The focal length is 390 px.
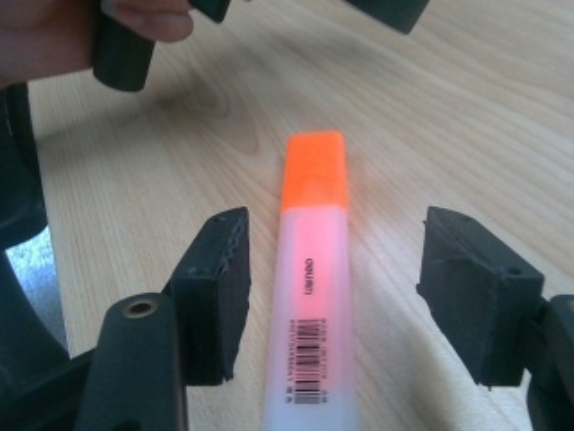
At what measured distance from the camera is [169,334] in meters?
0.061

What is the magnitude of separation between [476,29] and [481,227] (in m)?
0.179

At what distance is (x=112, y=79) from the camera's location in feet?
0.617

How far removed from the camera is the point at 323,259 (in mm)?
125

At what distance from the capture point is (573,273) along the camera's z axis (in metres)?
0.120

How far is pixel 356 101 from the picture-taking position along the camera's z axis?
0.195 meters

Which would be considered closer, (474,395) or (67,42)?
(474,395)

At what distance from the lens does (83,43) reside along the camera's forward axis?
0.589 ft

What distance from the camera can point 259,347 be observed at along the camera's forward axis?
4.99 inches

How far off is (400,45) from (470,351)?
0.190 m

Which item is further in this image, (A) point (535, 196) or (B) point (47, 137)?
(B) point (47, 137)

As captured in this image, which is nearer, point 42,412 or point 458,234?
point 42,412

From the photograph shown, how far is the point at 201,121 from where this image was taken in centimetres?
21.1

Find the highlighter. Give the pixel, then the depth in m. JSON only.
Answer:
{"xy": [311, 297], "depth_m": 0.117}

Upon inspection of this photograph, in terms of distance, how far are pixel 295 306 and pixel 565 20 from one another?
217 millimetres

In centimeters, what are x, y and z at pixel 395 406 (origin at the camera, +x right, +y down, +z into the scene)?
(3.1, 5.4, 10.8)

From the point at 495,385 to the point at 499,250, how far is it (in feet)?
0.086

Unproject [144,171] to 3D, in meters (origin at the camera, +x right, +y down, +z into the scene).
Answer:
(-0.070, -0.022, 0.194)
